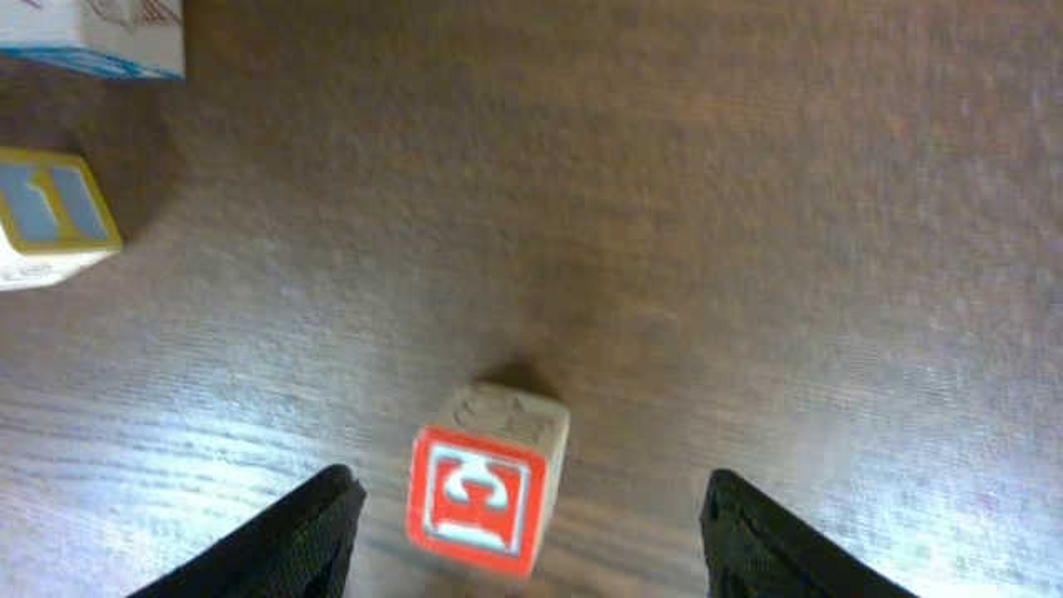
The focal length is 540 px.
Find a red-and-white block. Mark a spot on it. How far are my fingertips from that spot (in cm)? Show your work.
Where the fingertips would meet: at (525, 495), depth ≈ 9.5 cm
Red-and-white block: at (489, 449), depth ≈ 11.5 cm
Ahead = object depth − fingertip depth = 11.5 − 9.5 = 2.0 cm
Right of the fingertips ≈ -0.8 cm
Down from the fingertips ≈ -0.3 cm
Distance = √(ahead² + right² + down²) = √(2.0² + (-0.8)² + (-0.3)²) = 2.2 cm
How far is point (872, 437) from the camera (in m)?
0.13
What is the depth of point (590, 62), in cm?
12.7
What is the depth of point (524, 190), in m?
0.14
